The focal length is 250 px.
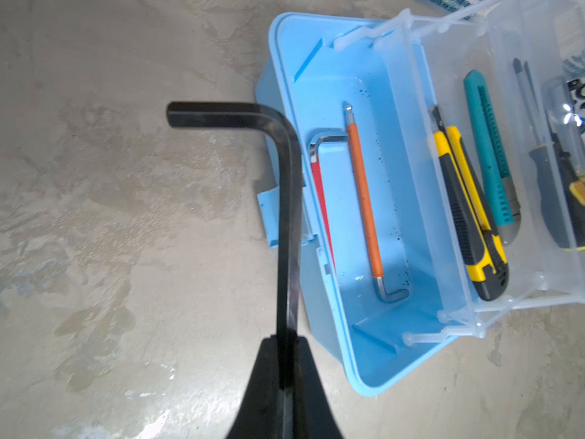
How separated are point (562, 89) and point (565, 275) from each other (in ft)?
0.493

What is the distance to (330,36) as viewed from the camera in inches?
8.10

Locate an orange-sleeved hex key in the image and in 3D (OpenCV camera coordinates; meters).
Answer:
[362,198], at (0.075, -0.022, 0.271)

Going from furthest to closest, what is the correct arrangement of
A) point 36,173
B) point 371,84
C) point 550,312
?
point 550,312 > point 371,84 > point 36,173

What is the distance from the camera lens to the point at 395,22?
0.190 metres

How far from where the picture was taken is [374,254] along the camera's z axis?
27.2 centimetres

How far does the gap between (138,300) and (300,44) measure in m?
0.236

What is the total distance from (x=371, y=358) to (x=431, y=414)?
0.173m

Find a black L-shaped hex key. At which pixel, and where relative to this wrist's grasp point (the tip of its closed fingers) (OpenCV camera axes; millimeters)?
[284,228], offset (1, -45, -6)

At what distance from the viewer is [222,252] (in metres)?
0.218

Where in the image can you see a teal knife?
(489, 152)

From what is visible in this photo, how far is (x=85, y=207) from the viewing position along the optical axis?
0.591 feet

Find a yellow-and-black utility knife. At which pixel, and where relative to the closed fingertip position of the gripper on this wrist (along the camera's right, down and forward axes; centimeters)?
(466, 212), offset (14.8, -5.4, 11.4)

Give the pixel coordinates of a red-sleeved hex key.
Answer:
(320, 198)

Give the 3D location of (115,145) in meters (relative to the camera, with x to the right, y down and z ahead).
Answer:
(-0.142, -0.055, 0.190)

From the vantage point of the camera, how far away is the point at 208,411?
8.14 inches

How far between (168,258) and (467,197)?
254 millimetres

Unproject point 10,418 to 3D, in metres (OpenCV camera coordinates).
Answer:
(-0.187, 0.123, 0.159)

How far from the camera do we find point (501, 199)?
23.5cm

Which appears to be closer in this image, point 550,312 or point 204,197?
point 204,197

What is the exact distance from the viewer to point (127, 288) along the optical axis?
0.188 metres

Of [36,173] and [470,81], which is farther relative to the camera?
[470,81]
